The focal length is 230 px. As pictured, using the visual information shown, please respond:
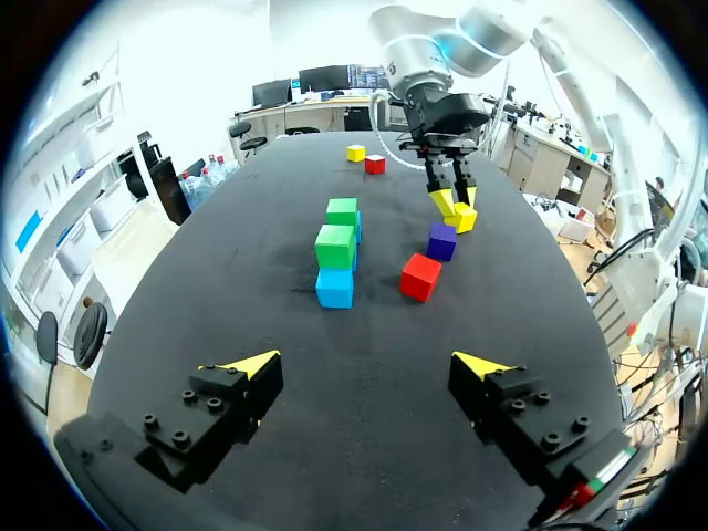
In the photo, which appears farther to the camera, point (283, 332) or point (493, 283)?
point (493, 283)

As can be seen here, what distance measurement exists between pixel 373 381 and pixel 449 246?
16.4cm

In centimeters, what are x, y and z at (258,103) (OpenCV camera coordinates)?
(-148.2, -232.4, 236.6)

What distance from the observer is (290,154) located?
1.798ft

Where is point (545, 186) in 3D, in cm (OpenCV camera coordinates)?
(156.9, -73.1, 146.9)

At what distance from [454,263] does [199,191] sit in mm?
1976

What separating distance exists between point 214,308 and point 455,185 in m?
0.354

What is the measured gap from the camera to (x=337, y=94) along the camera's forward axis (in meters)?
2.230

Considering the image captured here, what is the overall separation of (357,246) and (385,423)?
19.6 cm

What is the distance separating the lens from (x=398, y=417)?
15.1 centimetres

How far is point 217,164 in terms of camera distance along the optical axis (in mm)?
1608

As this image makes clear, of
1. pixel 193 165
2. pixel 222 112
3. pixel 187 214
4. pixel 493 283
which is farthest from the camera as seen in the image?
pixel 222 112

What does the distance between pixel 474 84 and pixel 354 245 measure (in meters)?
3.053

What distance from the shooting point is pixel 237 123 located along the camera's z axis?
212.0 centimetres

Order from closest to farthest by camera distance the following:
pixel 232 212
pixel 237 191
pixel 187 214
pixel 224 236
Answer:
pixel 224 236, pixel 232 212, pixel 237 191, pixel 187 214

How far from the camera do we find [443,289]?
0.777ft

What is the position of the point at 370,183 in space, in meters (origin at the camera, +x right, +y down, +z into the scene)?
(0.009, -0.159, 0.404)

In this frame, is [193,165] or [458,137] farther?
[193,165]

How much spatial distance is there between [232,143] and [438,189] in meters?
3.014

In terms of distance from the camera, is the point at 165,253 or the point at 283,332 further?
the point at 165,253

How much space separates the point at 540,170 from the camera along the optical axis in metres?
1.380

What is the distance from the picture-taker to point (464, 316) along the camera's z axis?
0.212 metres

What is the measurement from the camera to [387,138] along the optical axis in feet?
2.019
